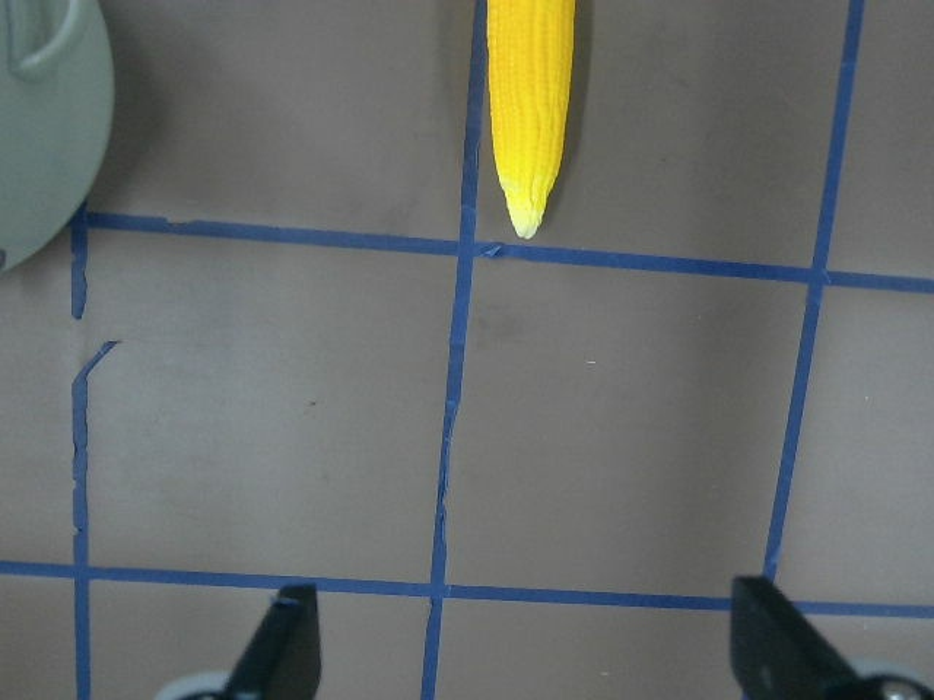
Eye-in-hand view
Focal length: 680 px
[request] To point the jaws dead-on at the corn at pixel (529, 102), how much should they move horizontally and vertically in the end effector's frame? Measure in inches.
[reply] Go 0.8 inches to the right and 6.9 inches up.
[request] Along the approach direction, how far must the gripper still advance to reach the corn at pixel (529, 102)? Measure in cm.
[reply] Approximately 24.4 centimeters.
